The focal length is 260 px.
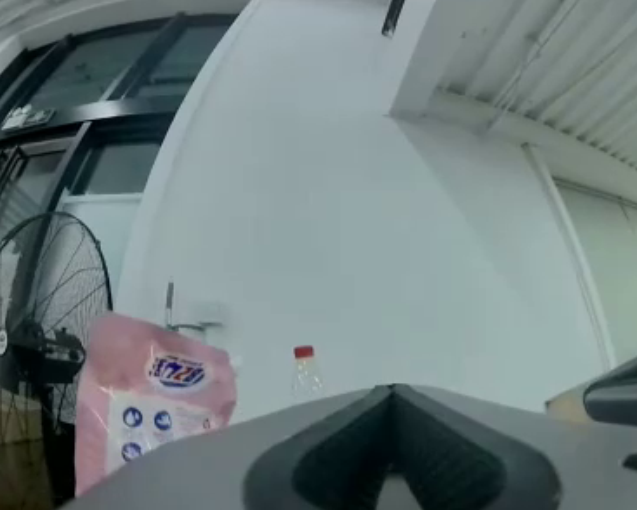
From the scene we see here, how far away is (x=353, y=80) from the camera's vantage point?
1459 mm

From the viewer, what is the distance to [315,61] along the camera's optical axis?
1.501 metres

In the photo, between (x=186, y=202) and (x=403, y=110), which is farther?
(x=403, y=110)

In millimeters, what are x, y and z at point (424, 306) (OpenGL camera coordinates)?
(410, -207, -962)

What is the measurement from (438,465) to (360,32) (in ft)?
8.401

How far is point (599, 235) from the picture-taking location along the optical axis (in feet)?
4.923

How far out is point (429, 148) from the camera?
51.41 inches

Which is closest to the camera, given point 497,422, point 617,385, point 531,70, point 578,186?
point 497,422

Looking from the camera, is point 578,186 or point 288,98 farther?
point 578,186

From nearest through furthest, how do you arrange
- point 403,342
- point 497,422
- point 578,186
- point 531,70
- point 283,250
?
point 497,422, point 403,342, point 283,250, point 531,70, point 578,186

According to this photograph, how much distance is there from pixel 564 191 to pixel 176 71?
361.8cm

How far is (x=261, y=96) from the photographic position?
132.2cm

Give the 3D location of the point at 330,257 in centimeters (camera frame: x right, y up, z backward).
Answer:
(4.5, -1.0, -100.9)

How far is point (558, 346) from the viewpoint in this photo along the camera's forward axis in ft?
3.041

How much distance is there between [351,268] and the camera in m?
0.999

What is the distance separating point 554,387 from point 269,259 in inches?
56.22

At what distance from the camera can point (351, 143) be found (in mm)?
1243

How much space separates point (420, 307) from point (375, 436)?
3.126 feet

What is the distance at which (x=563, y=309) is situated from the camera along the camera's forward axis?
101.0 centimetres

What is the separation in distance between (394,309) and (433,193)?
2.069 feet

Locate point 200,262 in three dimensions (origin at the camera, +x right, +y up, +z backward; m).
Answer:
(-0.432, -0.028, -0.963)

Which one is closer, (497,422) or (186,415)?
(497,422)

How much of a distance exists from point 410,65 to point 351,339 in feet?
4.306
